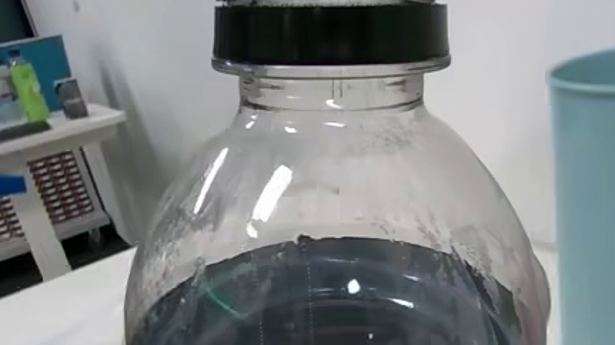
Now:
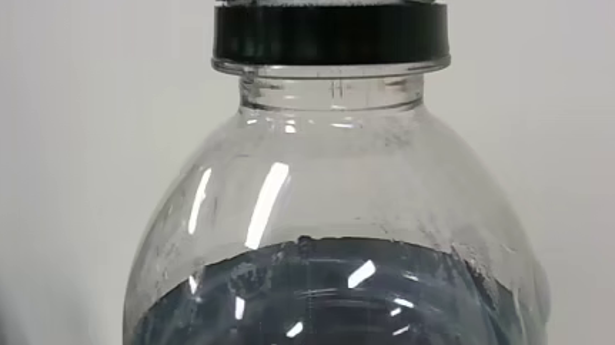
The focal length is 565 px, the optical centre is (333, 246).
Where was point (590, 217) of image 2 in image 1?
out of view
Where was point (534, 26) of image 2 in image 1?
out of view
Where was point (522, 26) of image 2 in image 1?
out of view
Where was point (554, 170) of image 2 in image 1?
out of view
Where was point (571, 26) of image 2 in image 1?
out of view
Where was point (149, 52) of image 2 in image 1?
out of view
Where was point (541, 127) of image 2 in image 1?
out of view
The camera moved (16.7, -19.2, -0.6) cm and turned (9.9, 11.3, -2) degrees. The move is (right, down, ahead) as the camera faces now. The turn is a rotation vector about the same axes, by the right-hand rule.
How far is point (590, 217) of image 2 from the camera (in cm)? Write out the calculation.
In image 1: out of view, so can't triangulate
Depth ≈ 31.3 cm
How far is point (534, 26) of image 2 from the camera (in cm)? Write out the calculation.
In image 1: out of view, so can't triangulate
Depth ≈ 30.8 cm
